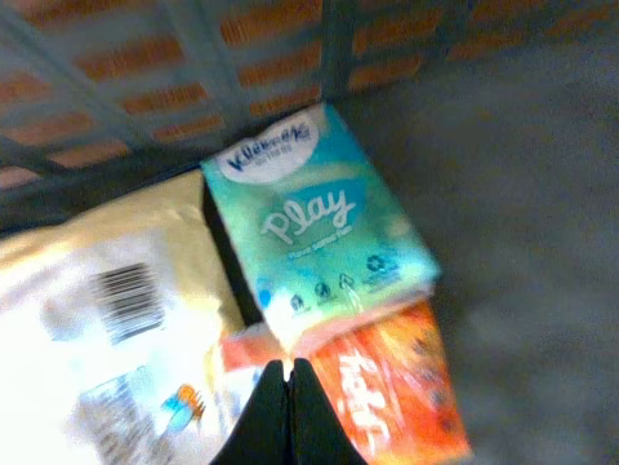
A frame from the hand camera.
What's the camera's distance to point (366,137) (millimeters)? Just the number.

167

Point (234,21) and point (550,149): how much farther off is the second one (millimeters)? Just the number.

72

Tell me the distance from the viewpoint to point (101,310). (in millimeters) Just the number.

138

